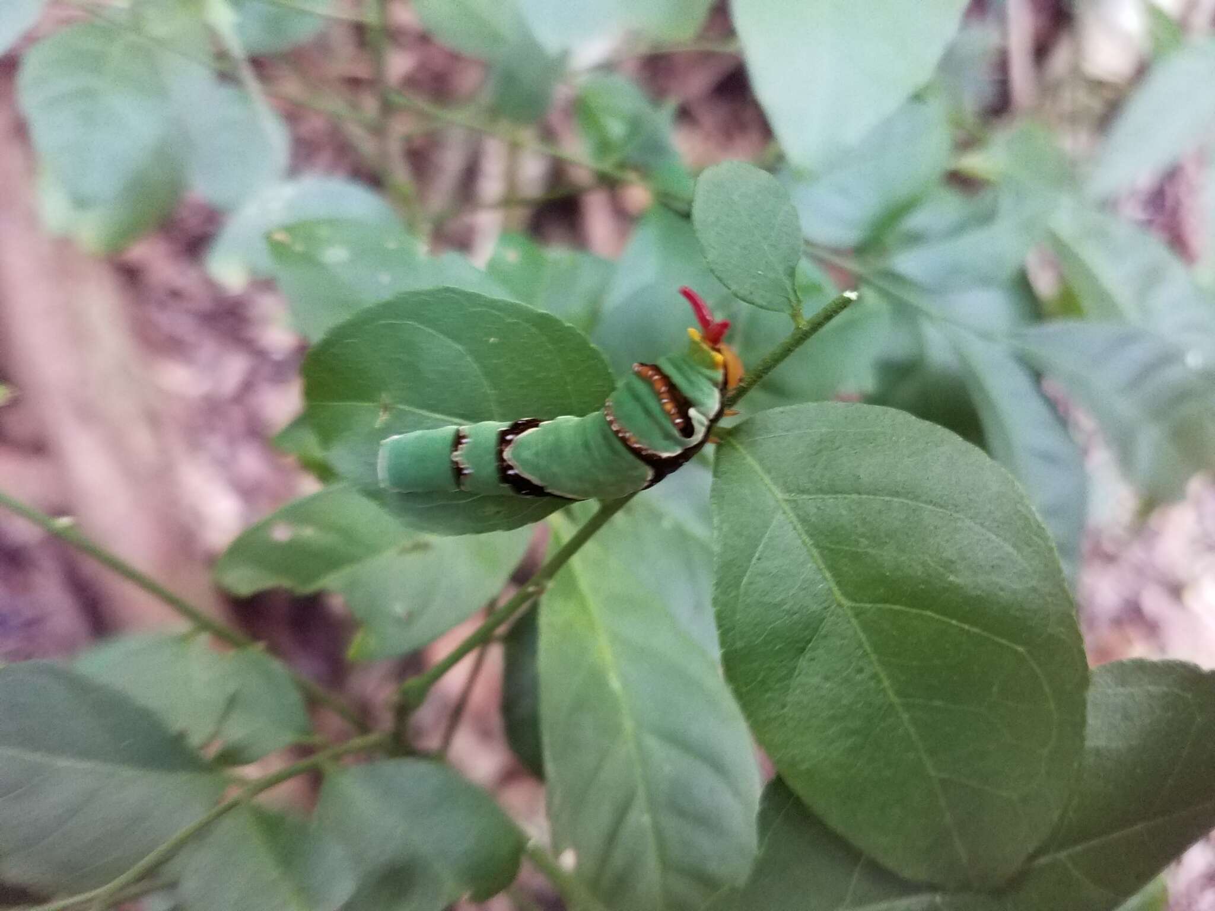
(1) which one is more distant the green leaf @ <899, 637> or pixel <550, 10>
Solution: Pixel <550, 10>.
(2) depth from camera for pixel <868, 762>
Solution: 10.4 cm.
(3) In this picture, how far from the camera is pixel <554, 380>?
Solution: 11.4 cm.
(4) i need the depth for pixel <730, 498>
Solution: 10.5 cm.
